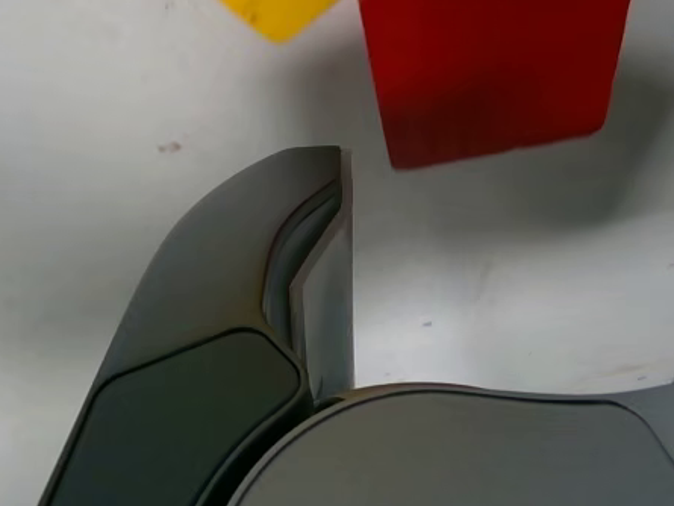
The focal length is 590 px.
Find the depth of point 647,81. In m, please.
approx. 0.156 m
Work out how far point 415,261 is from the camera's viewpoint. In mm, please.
approx. 216 mm
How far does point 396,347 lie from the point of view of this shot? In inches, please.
approx. 10.8 in
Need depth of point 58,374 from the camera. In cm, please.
approx. 26.0 cm
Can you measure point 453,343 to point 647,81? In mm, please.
approx. 153 mm
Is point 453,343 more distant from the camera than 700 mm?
no
